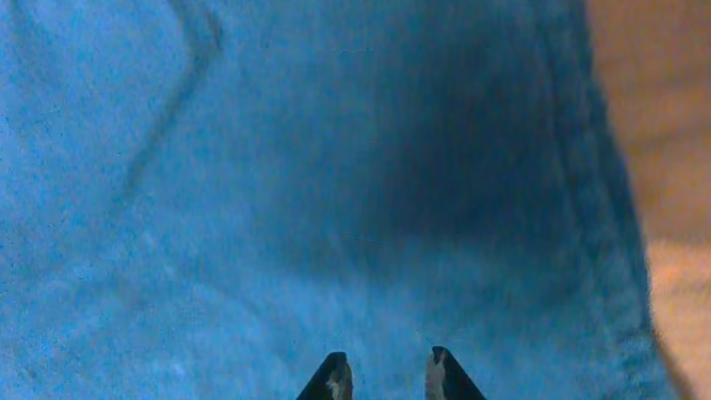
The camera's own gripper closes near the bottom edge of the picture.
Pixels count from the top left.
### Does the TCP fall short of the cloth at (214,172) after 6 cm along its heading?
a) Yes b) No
a)

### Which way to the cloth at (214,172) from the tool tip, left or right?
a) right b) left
b)

